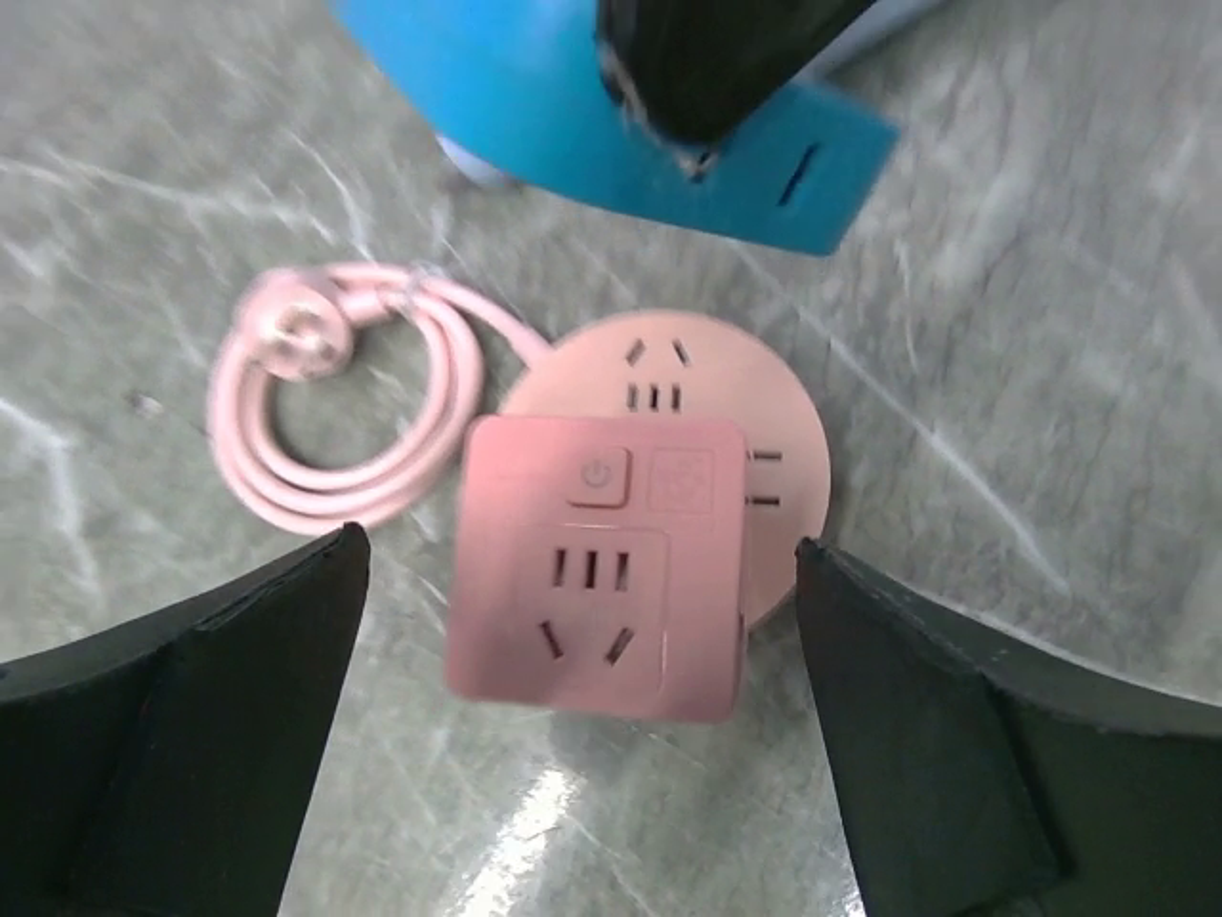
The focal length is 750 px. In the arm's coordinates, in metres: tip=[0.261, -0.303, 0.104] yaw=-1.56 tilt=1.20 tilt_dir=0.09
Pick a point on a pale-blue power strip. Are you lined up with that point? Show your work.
Pale-blue power strip: at (499, 71)
Where the gripper would land if lowered vertically: (578, 552)
Gap right in the image: about 0.016 m, ignoring height (the point only appears left of the landing spot because of the viewpoint)
Gap up in the image: about 0.022 m
Image right, in the arm's axes = (cos(yaw), sin(yaw)) = (cos(-1.56), sin(-1.56)) = (0.011, -1.000)
Image up, in the arm's axes = (-sin(yaw), cos(yaw)) = (1.000, 0.011)
Move = gap right * image right + gap up * image up = 0.016 * (0.011, -1.000) + 0.022 * (1.000, 0.011) = (0.022, -0.016) m
Goal = tip + move = (0.261, -0.303) + (0.022, -0.016) = (0.283, -0.319) m
Length of the move = sqrt(0.022^2 + (-0.016)^2) = 0.027 m
Lined up (within 0.02 m)? 0.027 >= 0.02, so no
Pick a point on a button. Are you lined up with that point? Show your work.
Button: at (600, 476)
Where the gripper would land if lowered vertically: (578, 552)
Gap right in the image: about 0.005 m
Gap up in the image: about 0.015 m
Image right, in the arm's axes = (cos(yaw), sin(yaw)) = (cos(-1.56), sin(-1.56)) = (0.011, -1.000)
Image up, in the arm's axes = (-sin(yaw), cos(yaw)) = (1.000, 0.011)
Move = gap right * image right + gap up * image up = 0.005 * (0.011, -1.000) + 0.015 * (1.000, 0.011) = (0.015, -0.005) m
Goal = tip + move = (0.261, -0.303) + (0.015, -0.005) = (0.276, -0.308) m
Length of the move = sqrt(0.015^2 + (-0.005)^2) = 0.016 m
Lined up (within 0.02 m)? 0.016 < 0.02, so yes
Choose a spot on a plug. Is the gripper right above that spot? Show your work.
Plug: at (596, 593)
Where the gripper would land if lowered vertically: (578, 552)
Gap right in the image: about 0.004 m
Gap up in the image: about -0.008 m
Image right, in the arm's axes = (cos(yaw), sin(yaw)) = (cos(-1.56), sin(-1.56)) = (0.011, -1.000)
Image up, in the arm's axes = (-sin(yaw), cos(yaw)) = (1.000, 0.011)
Move = gap right * image right + gap up * image up = 0.004 * (0.011, -1.000) + (-0.008) * (1.000, 0.011) = (-0.008, -0.004) m
Goal = tip + move = (0.261, -0.303) + (-0.008, -0.004) = (0.253, -0.307) m
Length of the move = sqrt((-0.008)^2 + (-0.004)^2) = 0.009 m
Lined up (within 0.02 m)? 0.009 < 0.02, so yes
